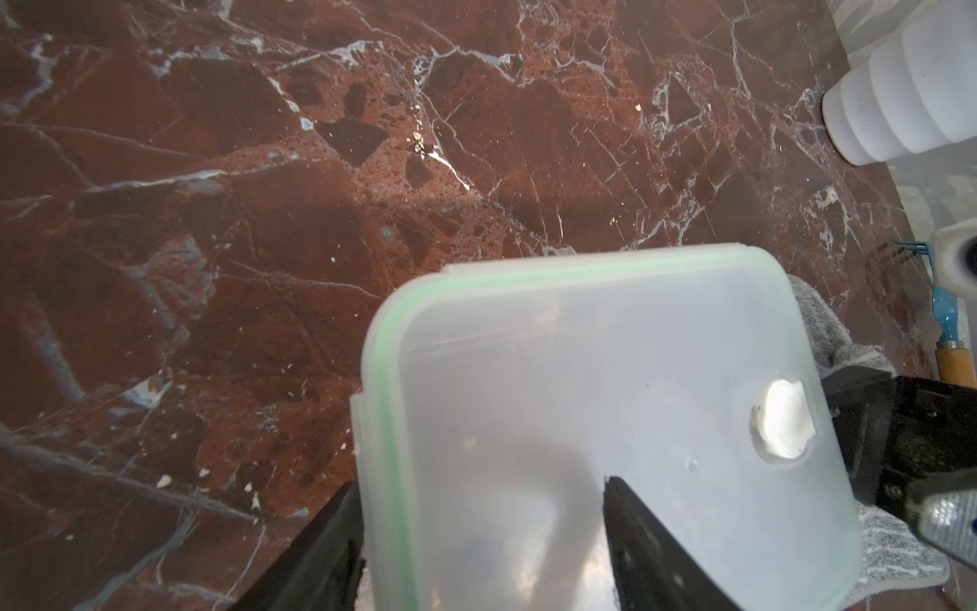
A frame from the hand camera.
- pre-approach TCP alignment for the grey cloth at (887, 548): Right: 12.3 in, down: 7.5 in
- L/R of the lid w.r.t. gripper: Right
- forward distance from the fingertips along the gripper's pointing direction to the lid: 0.8 in
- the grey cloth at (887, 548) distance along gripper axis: 3.7 in
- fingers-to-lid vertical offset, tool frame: Up: 1.0 in
